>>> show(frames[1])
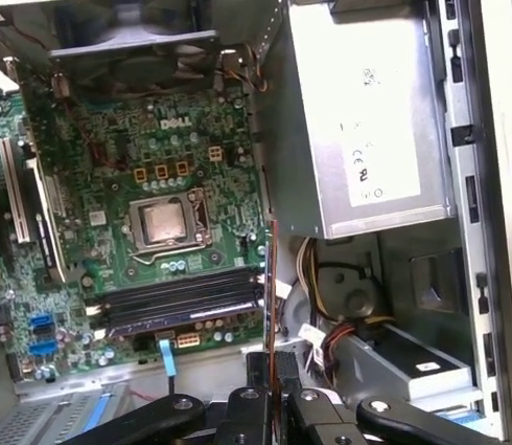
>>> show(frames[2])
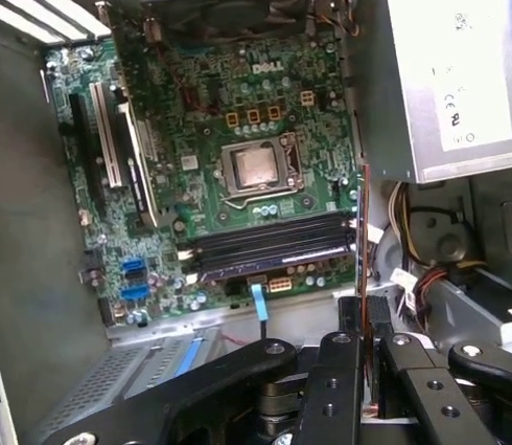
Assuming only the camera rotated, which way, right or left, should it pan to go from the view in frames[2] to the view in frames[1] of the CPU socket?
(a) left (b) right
b
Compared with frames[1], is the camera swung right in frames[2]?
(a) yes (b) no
b
